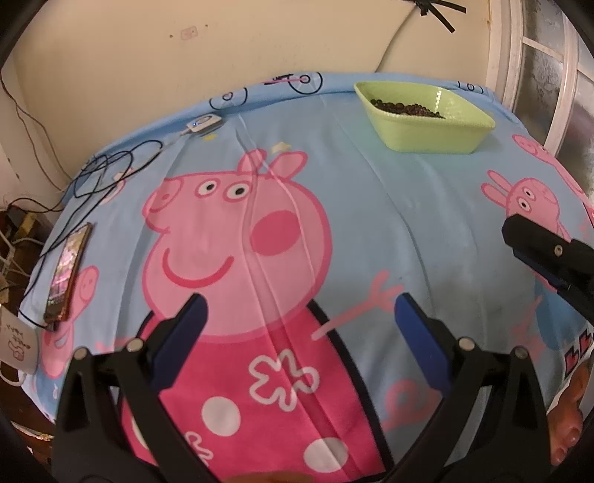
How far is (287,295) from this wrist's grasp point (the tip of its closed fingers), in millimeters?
26

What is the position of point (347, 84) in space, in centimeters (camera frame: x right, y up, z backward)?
(9.6, 30.7, -38.5)

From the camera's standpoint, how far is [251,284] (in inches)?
6.42

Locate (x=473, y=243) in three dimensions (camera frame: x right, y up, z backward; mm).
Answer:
(145, -7, -152)

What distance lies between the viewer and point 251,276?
167 millimetres

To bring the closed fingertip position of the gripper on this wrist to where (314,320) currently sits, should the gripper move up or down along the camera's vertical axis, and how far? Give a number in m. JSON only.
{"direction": "down", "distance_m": 0.020}

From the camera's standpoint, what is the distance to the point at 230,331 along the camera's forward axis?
14.2cm

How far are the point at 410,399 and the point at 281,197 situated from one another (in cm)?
19.6

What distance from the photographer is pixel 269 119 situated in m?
0.344

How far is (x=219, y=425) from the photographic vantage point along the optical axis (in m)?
0.102

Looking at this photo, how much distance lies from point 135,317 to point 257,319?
11.6 cm

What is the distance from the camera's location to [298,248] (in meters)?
0.177

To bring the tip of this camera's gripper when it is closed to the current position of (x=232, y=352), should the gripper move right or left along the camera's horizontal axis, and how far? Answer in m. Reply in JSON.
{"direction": "left", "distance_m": 0.044}

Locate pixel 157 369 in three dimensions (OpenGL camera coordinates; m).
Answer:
(-0.049, -0.046, -0.058)

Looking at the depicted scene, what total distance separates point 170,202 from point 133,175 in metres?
0.176

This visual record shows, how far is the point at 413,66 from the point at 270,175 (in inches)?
18.36

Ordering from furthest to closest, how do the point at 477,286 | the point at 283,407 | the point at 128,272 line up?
the point at 128,272 → the point at 477,286 → the point at 283,407

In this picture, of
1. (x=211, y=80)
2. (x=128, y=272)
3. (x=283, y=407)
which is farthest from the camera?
(x=211, y=80)

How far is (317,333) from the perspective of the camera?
0.442 feet

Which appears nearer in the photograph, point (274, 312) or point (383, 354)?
point (383, 354)

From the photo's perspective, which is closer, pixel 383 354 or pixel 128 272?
pixel 383 354

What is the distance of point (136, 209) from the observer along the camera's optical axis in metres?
0.250

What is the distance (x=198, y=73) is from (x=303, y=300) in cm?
48.2

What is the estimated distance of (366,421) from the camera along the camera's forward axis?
0.315 feet

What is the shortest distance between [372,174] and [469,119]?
0.201 m

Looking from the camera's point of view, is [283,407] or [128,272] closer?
[283,407]

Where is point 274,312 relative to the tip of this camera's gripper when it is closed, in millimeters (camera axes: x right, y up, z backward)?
(-17, -17, -17)
